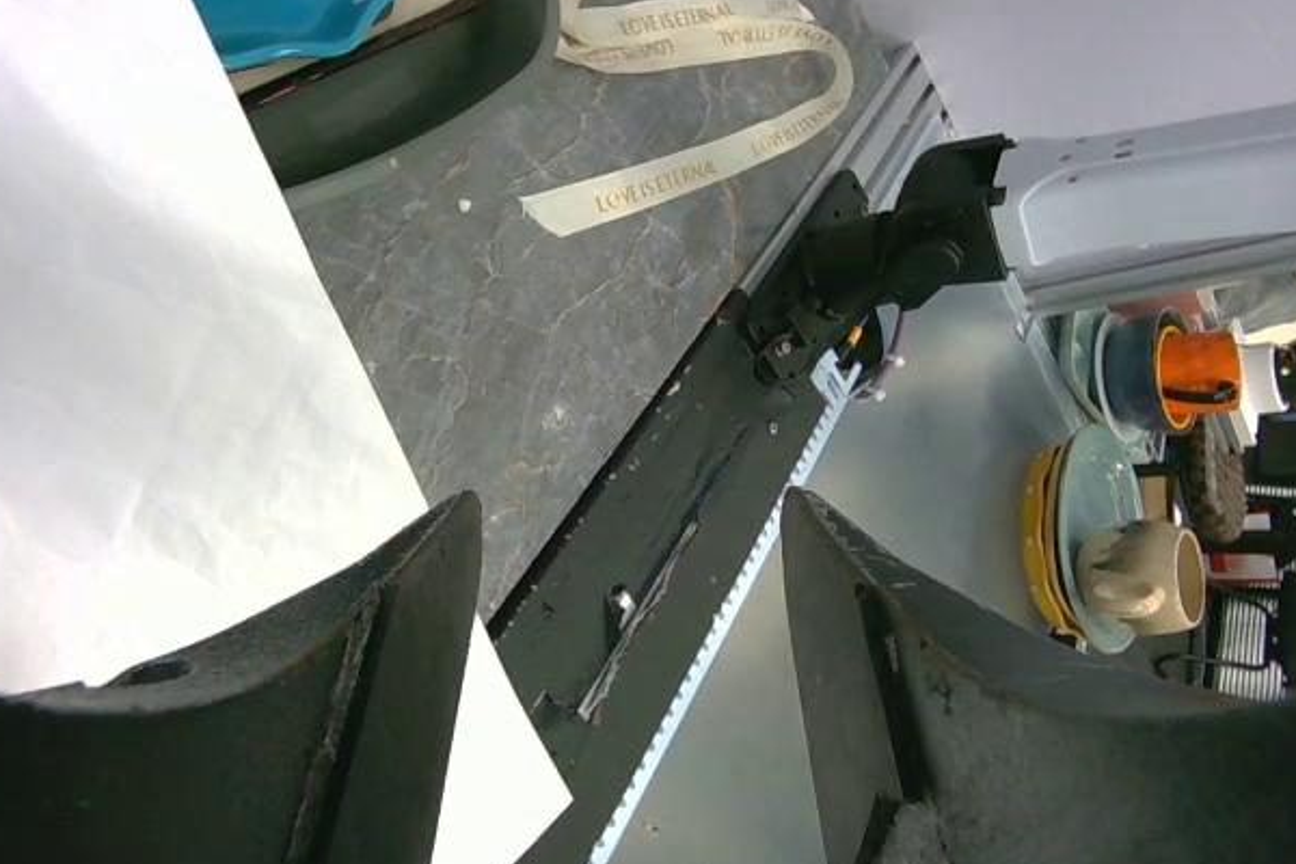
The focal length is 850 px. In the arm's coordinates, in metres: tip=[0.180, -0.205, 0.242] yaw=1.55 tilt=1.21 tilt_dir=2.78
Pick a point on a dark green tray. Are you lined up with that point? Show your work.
Dark green tray: pixel (331, 137)
Where the gripper would land if it went straight down: (242, 538)
Offset right in the image ≈ 0.024 m
Offset up in the image ≈ 0.173 m
Image right, in the arm's axes = (cos(yaw), sin(yaw)) = (cos(1.55), sin(1.55)) = (0.021, 1.000)
Image up, in the arm's axes = (-sin(yaw), cos(yaw)) = (-1.000, 0.021)
Move = offset right * image right + offset up * image up = 0.024 * (0.021, 1.000) + 0.173 * (-1.000, 0.021) = (-0.172, 0.028) m
Goal = tip + move = (0.180, -0.205) + (-0.172, 0.028) = (0.008, -0.177) m
Length of the move = sqrt((-0.172)^2 + 0.028^2) = 0.174 m
Lined up (within 0.02 m)? 0.174 >= 0.02, so no
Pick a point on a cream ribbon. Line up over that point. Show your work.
Cream ribbon: pixel (642, 37)
Where the gripper would land if it went straight down: (242, 538)
Offset right in the image ≈ 0.213 m
Offset up in the image ≈ 0.310 m
Image right, in the arm's axes = (cos(yaw), sin(yaw)) = (cos(1.55), sin(1.55)) = (0.021, 1.000)
Image up, in the arm's axes = (-sin(yaw), cos(yaw)) = (-1.000, 0.021)
Move = offset right * image right + offset up * image up = 0.213 * (0.021, 1.000) + 0.310 * (-1.000, 0.021) = (-0.306, 0.220) m
Goal = tip + move = (0.180, -0.205) + (-0.306, 0.220) = (-0.126, 0.015) m
Length of the move = sqrt((-0.306)^2 + 0.220^2) = 0.377 m
Lined up already (within 0.02 m)? 0.377 >= 0.02, so no
